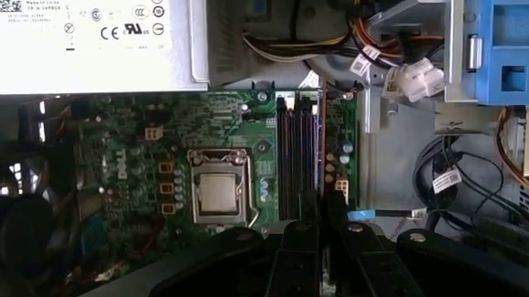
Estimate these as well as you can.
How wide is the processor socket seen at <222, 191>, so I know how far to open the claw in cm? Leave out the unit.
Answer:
5.1
